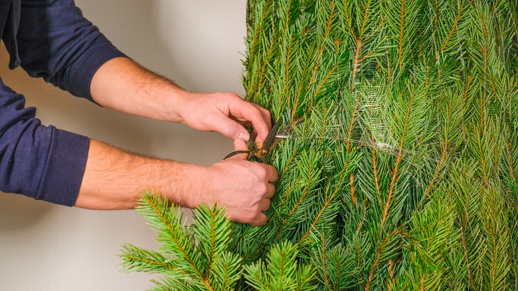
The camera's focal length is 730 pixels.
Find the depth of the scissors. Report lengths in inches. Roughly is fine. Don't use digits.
forty-five inches
